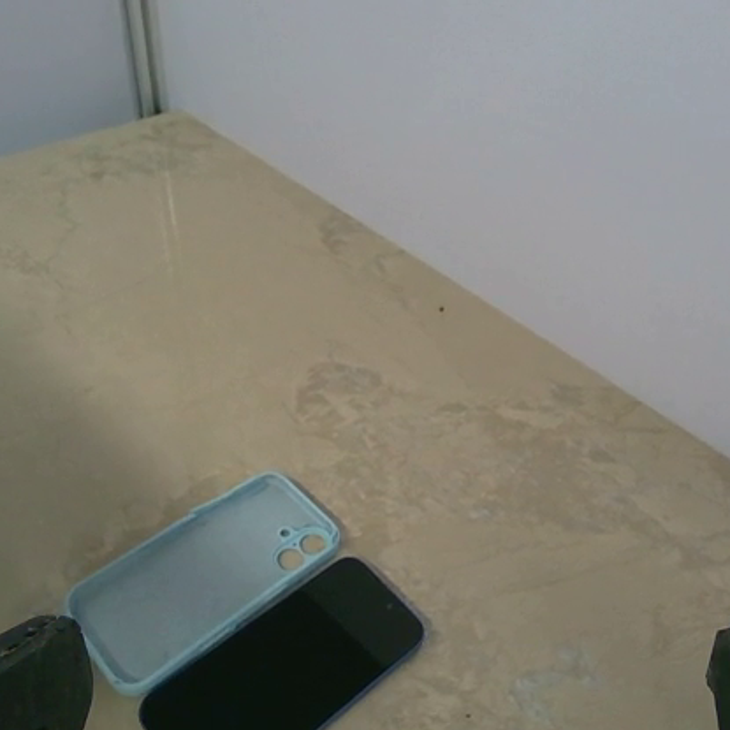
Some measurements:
Q: If the two vertical halves of the frame changed places, would the empty light blue case seen at x=192, y=588 be found to the right of the centre line? Return JSON.
A: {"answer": "yes"}
Q: Which side edge of the image, left or right, would the empty light blue case seen at x=192, y=588 reach first if pushed sideways along the shortest route out? Return JSON.
A: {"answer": "left"}
Q: To close the horizontal gap between the bare black phone and the gripper by moving only the bare black phone, should it be shifted left or right? Return JSON.
A: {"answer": "right"}
